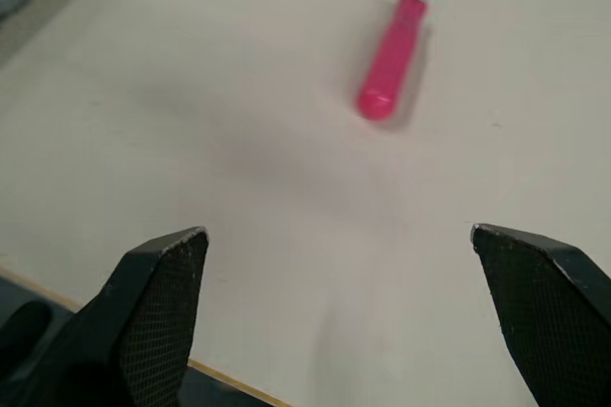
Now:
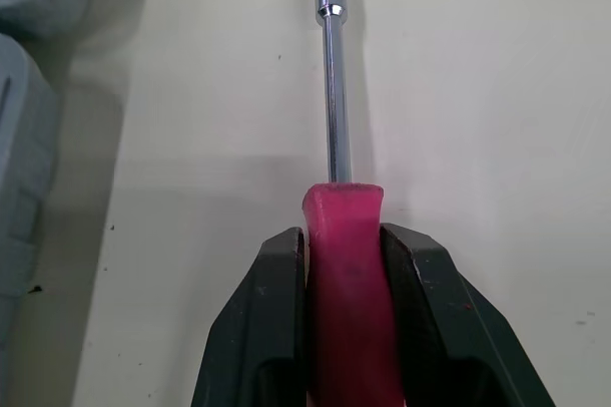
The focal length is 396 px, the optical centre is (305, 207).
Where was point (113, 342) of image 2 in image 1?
[11, 83]
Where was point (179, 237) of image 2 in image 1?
[72, 57]
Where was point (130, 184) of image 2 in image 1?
[64, 26]
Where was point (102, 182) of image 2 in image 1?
[50, 19]
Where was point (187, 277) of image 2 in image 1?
[65, 74]
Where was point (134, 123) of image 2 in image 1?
[83, 3]
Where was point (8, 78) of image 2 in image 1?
out of view
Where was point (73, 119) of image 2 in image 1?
out of view
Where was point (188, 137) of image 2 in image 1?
[106, 20]
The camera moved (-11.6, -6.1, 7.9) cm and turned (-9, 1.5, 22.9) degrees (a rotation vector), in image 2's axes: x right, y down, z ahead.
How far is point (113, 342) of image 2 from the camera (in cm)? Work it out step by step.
Match in image 1: (11, 83)
Lens distortion: small
Corrected for the turn = (11, 83) rotated by (9, -1.5, -22.9) degrees = (-57, 147)
Parallax in y = 147 - 342 = -195 px
Pixels from centre = 147 - 207 = -60 px
Depth = (focal length * move down - pixels from centre * move ahead) / parallax = (396 * (-6.1) - (-60) * 7.9) / (-195) = (-2415.6 - (-474)) / (-195) = -1941.6 / (-195) = 10.0 cm
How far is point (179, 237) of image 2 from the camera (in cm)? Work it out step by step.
Match in image 1: (72, 57)
Lens distortion: small
Corrected for the turn = (72, 57) rotated by (9, -1.5, -22.9) degrees = (-11, 95)
Parallax in x = -11 - 179 = -190 px
Pixels from centre = -11 - 305 = -316 px
Depth = (focal length * move right - pixels from centre * move ahead) / parallax = (396 * (-11.6) - (-316) * 7.9) / (-190) = (-4593.6 - (-2496.4)) / (-190) = -2097.2 / (-190) = 11.0 cm
